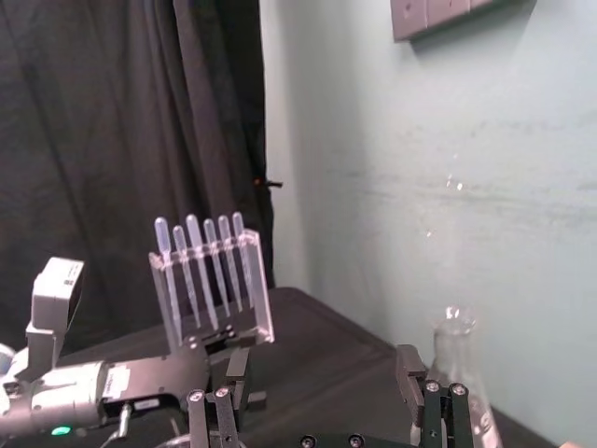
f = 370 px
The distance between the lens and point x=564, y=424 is 63 centimetres.
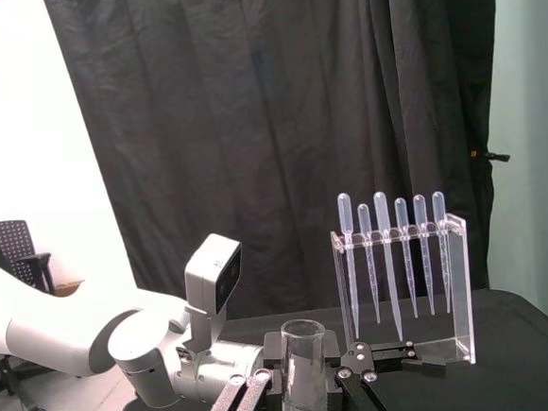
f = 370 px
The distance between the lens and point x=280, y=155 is 116 centimetres.
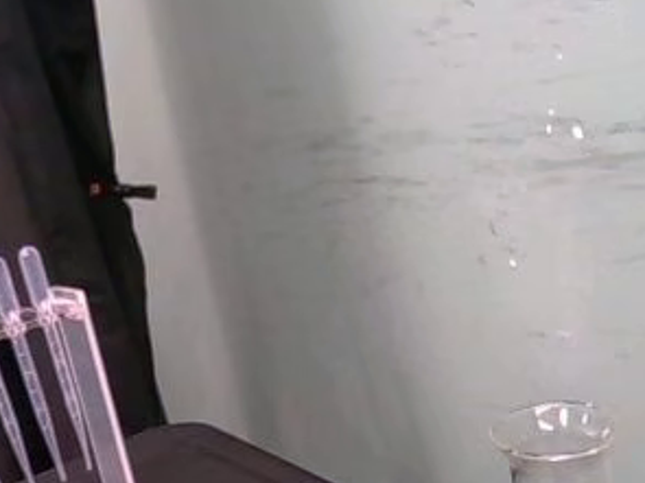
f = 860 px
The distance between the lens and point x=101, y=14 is 138 centimetres.
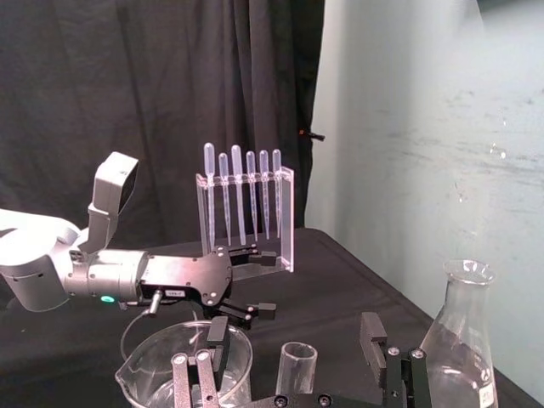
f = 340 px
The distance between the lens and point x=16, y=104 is 109 centimetres.
